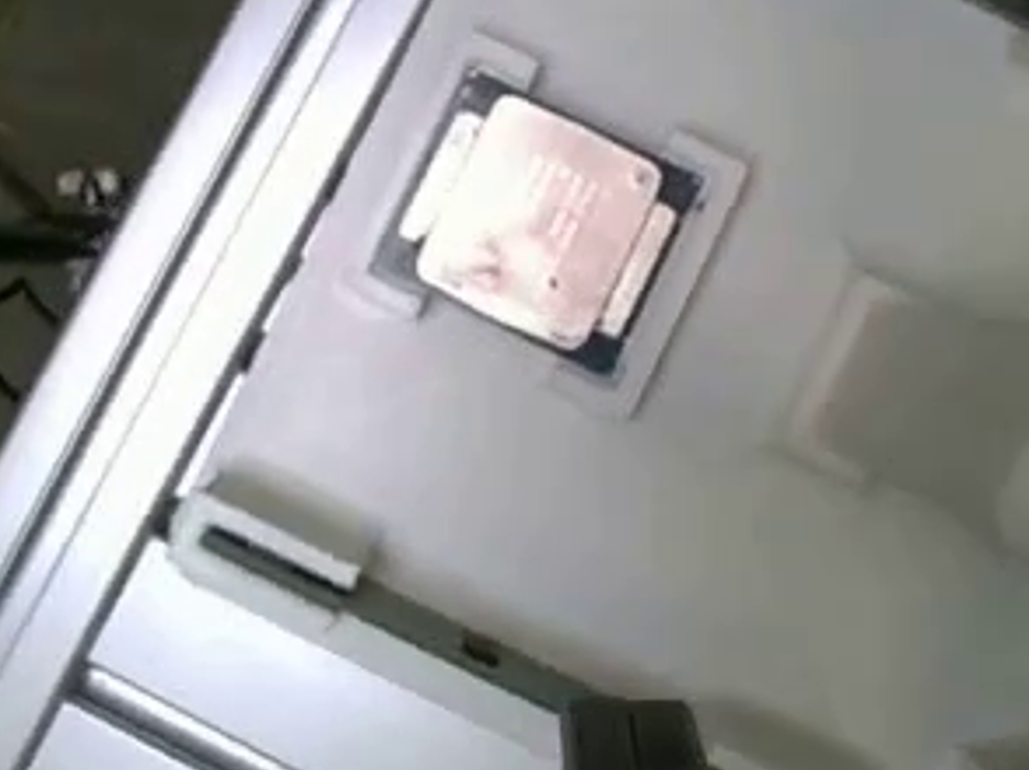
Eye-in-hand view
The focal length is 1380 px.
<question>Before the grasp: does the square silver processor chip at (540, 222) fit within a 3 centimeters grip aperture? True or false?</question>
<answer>False.</answer>
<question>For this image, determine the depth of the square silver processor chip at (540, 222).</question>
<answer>27.5 centimeters.</answer>
